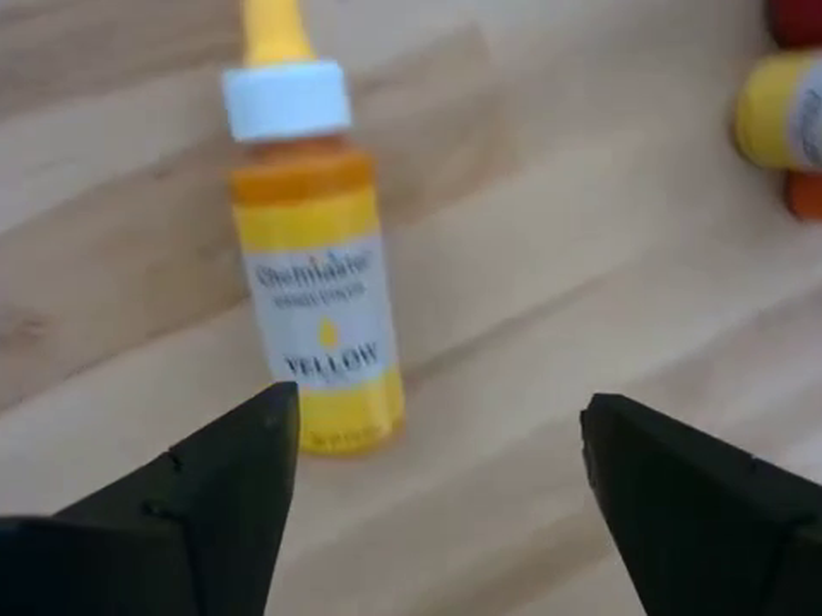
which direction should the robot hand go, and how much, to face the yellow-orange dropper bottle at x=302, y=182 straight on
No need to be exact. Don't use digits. Left three centimetres; up four centimetres
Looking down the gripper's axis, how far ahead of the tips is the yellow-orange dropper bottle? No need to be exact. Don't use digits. Two centimetres
